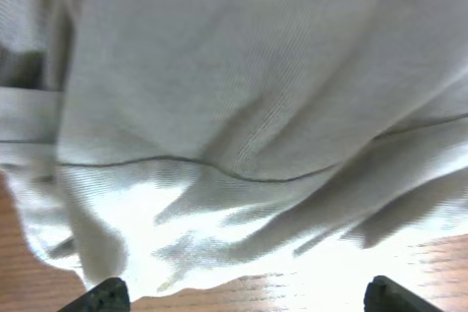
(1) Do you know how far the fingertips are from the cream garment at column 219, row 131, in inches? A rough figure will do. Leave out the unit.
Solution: 2
